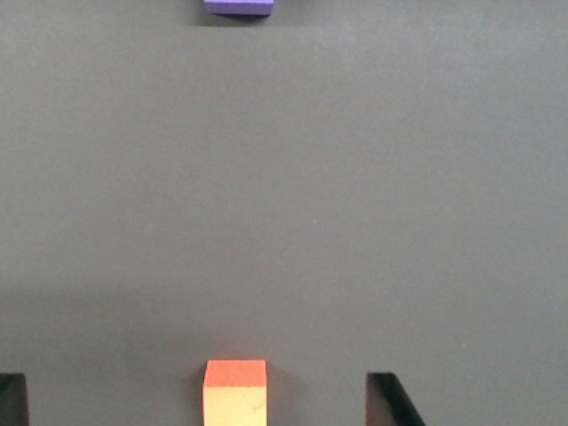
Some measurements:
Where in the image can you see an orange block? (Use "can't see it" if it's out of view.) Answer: 236,401
